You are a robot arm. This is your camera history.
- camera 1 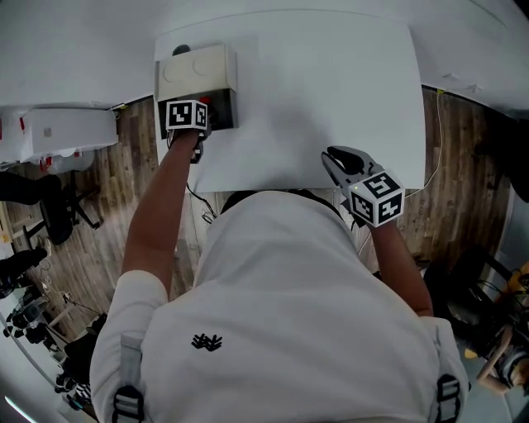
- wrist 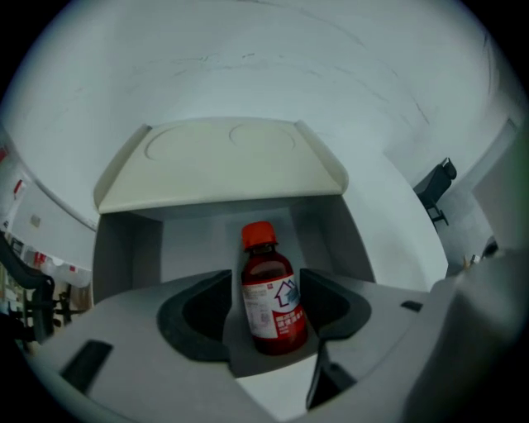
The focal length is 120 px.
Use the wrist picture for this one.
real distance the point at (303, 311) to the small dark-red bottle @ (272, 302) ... 0.031 m
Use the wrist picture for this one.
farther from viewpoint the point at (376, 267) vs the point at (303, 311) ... The point at (376, 267)
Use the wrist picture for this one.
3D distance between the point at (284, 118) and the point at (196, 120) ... 0.249 m
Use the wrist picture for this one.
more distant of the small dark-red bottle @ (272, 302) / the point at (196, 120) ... The point at (196, 120)
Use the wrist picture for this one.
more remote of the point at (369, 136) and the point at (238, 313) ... The point at (369, 136)
